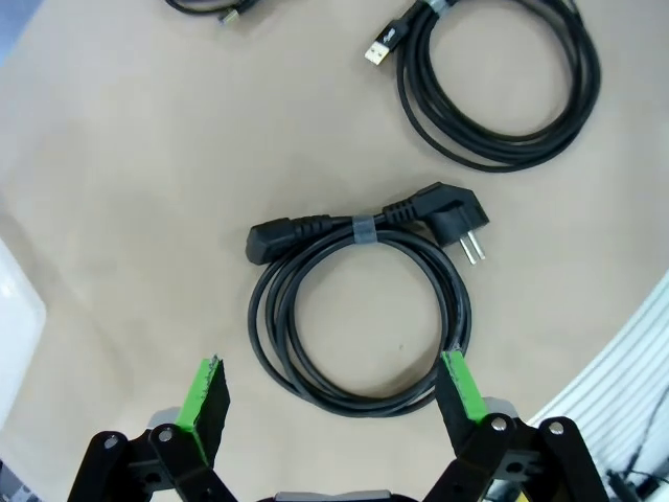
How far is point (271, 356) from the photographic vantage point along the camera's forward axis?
0.901ft

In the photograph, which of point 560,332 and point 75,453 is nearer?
point 560,332

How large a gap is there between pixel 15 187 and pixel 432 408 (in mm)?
420

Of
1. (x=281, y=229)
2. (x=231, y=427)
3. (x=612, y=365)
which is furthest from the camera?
(x=612, y=365)

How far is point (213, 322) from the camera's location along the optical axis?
272 mm

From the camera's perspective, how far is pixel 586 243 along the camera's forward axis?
9.69 inches

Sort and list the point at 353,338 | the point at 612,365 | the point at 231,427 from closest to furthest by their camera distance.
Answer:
the point at 353,338, the point at 231,427, the point at 612,365

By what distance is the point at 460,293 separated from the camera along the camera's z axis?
0.245 m

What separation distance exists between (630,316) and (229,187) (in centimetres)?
34.7

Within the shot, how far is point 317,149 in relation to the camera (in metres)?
0.243

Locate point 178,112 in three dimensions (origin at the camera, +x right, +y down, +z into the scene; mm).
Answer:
(-111, -104, 242)

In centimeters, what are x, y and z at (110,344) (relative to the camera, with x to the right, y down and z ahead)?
(-19.3, 7.5, 28.2)

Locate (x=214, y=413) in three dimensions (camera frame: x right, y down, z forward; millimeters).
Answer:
(-40, 53, 116)

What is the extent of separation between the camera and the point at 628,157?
22.9cm

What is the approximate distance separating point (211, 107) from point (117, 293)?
16.4 cm

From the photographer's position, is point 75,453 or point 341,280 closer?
point 341,280

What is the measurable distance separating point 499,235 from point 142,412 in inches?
13.14

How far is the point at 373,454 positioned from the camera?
29.2 cm

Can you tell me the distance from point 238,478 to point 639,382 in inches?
22.82

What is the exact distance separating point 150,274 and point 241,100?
0.146m

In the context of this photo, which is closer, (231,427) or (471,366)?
(471,366)

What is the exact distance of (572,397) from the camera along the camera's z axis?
17.16 inches

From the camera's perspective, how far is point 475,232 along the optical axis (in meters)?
0.249
